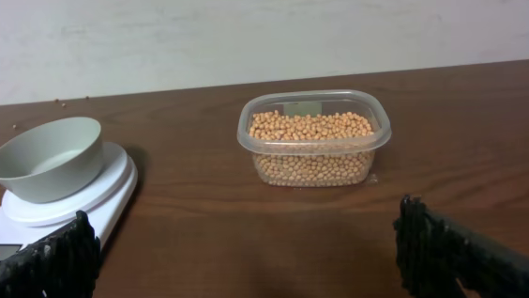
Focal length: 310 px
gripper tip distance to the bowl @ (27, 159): 372 millimetres
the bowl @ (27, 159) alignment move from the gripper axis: left 257 millimetres, down 114 millimetres
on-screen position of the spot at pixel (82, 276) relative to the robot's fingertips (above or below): below
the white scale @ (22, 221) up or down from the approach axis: down
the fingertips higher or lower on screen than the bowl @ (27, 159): lower
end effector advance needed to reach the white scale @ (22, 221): 169 millimetres
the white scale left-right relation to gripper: left
